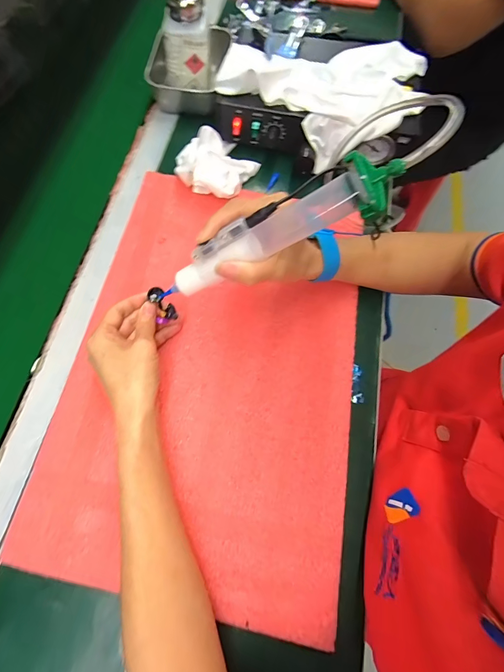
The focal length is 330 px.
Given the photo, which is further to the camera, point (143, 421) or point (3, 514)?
point (3, 514)

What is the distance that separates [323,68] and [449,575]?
0.499 meters

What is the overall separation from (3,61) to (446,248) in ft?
2.041

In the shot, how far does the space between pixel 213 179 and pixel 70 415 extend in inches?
11.10

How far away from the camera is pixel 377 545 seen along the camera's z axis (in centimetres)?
27.0

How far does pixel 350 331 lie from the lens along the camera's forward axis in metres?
0.351

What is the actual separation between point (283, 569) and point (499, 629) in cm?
15.4

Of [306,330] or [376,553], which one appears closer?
[376,553]

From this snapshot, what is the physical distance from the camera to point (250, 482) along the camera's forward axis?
11.74 inches

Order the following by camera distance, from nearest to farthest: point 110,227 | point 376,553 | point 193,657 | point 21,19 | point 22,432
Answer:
point 193,657 < point 376,553 < point 22,432 < point 110,227 < point 21,19

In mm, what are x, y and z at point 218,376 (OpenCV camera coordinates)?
(-34, 38, 322)

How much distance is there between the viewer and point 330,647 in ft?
0.895

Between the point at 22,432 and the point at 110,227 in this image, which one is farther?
the point at 110,227

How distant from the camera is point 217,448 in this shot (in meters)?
0.303

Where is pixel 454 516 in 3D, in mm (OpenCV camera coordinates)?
(125, 112, 230)

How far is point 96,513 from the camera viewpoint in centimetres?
27.7

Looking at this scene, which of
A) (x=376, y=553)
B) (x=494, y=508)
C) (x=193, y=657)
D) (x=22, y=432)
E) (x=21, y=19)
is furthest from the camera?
(x=21, y=19)

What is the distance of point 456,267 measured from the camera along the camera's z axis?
359 millimetres

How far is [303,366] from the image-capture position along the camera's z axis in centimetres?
33.2

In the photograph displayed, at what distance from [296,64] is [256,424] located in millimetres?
428

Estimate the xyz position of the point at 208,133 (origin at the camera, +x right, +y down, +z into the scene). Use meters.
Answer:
(-0.049, -0.223, 0.344)

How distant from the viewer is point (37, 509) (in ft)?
0.885
